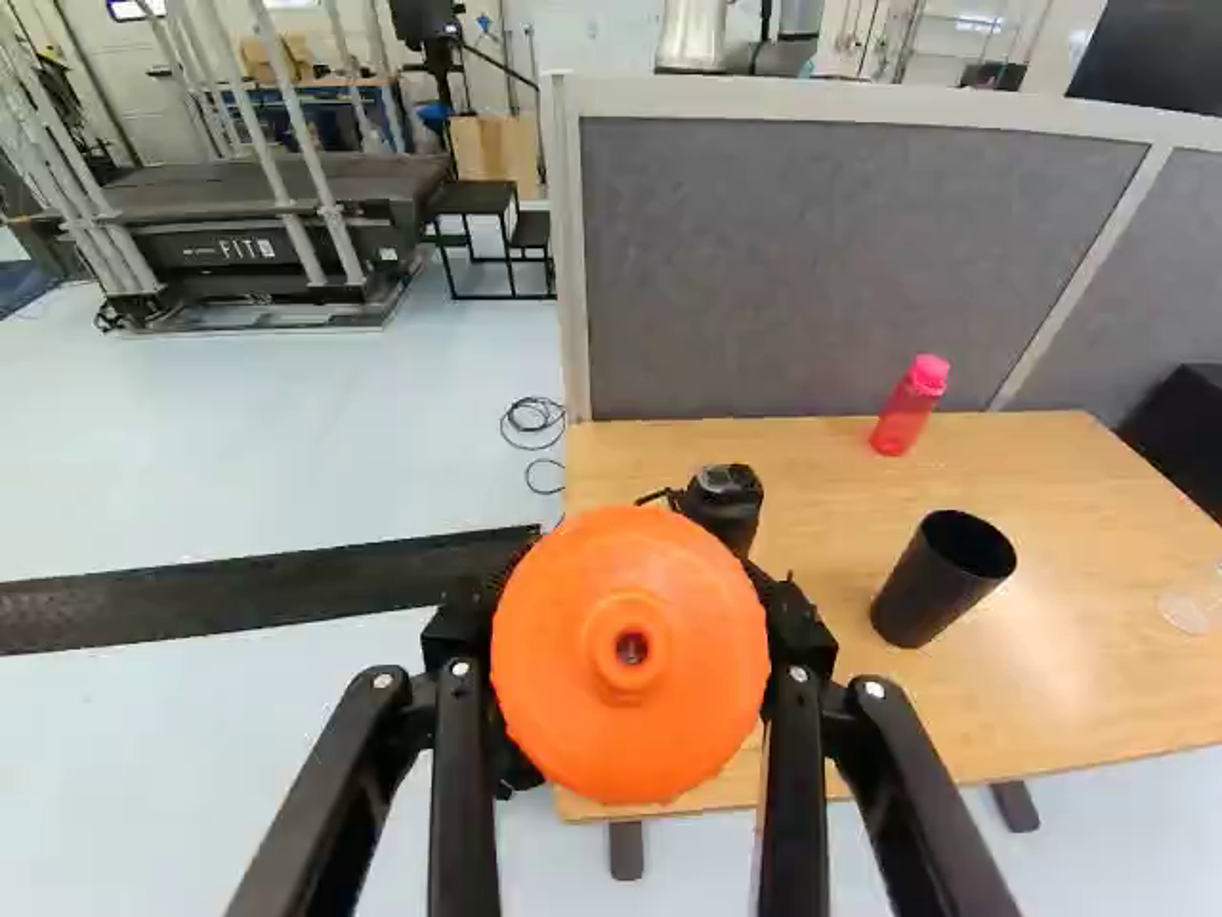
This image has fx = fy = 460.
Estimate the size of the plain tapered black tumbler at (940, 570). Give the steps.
Actual size ≈ 16.9 cm
Endpoints: (876, 627), (990, 526)
Size in pixels = √((990 - 876)² + (627 - 526)²) = 152 px
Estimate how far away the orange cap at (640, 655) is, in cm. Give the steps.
Actual size ≈ 6.6 cm
Endpoints: (491, 655), (766, 655)
Size in pixels = 766 - 491 = 275 px
Depth = focal length · actual size / size in pixels = 460 · 6.6 / 275 = 11.0 cm
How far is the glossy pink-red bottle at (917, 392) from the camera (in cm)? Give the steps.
Actual size ≈ 17.2 cm
Endpoints: (882, 454), (938, 358)
Size in pixels = √((938 - 882)² + (454 - 358)²) = 111 px
Depth = focal length · actual size / size in pixels = 460 · 17.2 / 111 = 71.3 cm
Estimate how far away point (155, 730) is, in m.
1.052
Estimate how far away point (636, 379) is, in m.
0.804
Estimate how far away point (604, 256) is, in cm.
66.1
